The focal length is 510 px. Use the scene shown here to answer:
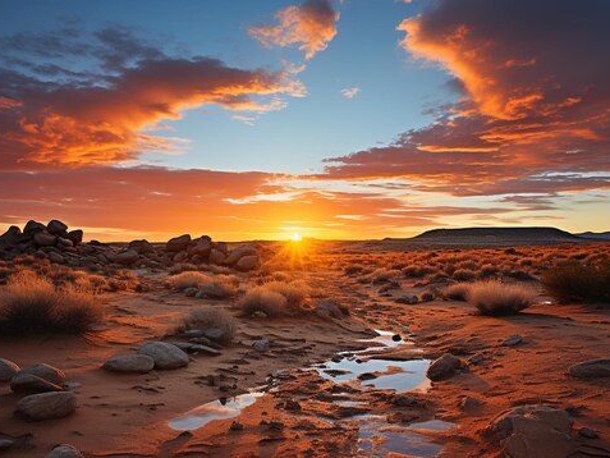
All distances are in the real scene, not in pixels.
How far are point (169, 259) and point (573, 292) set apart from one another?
32119 mm

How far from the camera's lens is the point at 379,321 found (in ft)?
52.7

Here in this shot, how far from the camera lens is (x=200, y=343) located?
35.0 ft

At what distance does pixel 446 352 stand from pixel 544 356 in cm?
236

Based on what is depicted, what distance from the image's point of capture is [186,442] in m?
5.95

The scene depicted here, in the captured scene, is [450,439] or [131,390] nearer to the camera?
[450,439]

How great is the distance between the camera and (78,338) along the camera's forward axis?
1011 centimetres

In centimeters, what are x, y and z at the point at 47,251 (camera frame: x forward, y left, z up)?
(3358, 1698, -149)

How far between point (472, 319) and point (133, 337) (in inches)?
359

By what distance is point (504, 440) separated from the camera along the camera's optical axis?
5.39m

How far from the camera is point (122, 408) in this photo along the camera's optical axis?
676cm

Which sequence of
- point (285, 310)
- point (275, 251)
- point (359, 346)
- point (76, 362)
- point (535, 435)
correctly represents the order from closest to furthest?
point (535, 435)
point (76, 362)
point (359, 346)
point (285, 310)
point (275, 251)

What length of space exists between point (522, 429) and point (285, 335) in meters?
8.01

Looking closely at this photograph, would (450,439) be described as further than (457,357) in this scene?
No

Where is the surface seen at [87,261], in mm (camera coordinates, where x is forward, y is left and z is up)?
(33065, 14137, -2132)

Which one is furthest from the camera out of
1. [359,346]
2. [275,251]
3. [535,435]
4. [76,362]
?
[275,251]

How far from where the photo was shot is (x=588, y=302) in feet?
49.2

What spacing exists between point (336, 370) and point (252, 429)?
3.61 meters

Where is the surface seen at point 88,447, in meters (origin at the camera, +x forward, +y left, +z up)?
(5.54, 2.36, -2.38)

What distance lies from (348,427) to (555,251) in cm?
4833

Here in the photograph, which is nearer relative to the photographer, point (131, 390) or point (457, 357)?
point (131, 390)

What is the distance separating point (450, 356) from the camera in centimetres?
930

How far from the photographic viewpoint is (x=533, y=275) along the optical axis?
27.1 m
